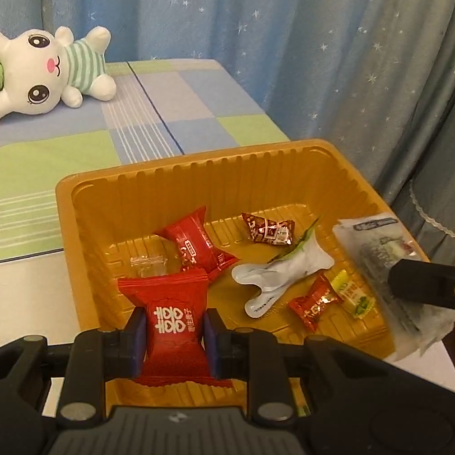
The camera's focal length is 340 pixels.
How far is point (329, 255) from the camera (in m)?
0.307
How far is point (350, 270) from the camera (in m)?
0.298
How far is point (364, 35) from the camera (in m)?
0.743
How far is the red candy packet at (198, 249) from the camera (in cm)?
27.5
